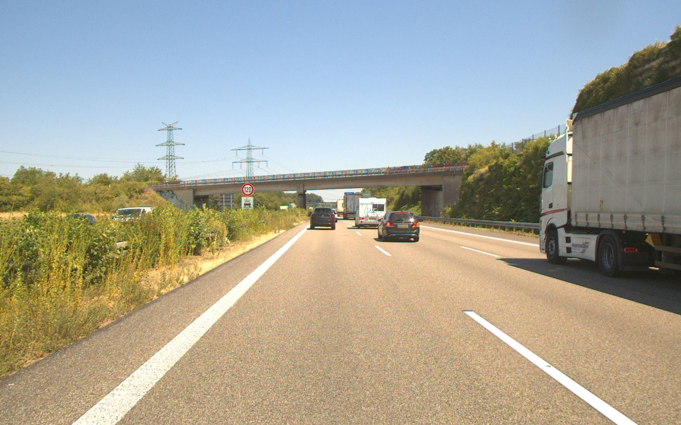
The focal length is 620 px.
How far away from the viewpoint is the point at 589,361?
250 inches

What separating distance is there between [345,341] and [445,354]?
1.23 metres

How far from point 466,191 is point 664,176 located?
62488 millimetres

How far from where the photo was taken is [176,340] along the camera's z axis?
724 centimetres

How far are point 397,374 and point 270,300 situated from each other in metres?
4.91

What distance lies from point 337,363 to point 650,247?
983 centimetres

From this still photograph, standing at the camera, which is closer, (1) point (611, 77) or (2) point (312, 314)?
(2) point (312, 314)

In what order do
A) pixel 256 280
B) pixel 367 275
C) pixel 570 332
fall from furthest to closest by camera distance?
pixel 367 275
pixel 256 280
pixel 570 332

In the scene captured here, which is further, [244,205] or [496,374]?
[244,205]

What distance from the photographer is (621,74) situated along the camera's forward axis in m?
48.7

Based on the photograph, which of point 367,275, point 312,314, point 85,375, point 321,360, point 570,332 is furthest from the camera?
point 367,275

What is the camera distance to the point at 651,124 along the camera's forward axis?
13249mm

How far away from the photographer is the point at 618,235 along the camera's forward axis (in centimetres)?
1485

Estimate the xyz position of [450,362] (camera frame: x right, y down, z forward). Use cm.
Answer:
(111, 144, 629)

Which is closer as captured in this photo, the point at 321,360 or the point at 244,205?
the point at 321,360

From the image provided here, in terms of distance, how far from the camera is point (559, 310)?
9.71 m

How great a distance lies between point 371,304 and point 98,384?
5.46m

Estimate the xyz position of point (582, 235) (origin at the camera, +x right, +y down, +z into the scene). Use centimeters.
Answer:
(648, 59, 1675)

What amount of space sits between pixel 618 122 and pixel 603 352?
940 centimetres

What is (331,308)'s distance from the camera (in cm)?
973

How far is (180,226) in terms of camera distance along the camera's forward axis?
17.8 m

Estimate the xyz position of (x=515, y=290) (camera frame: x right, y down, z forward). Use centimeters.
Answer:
(337, 145, 1207)

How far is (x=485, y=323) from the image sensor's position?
8570 mm
